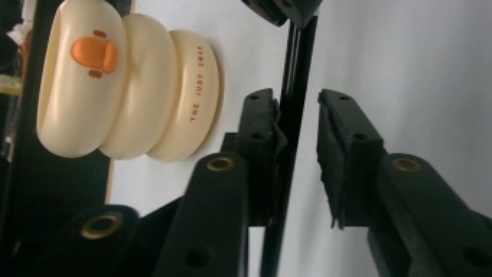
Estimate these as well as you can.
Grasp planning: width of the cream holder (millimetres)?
129
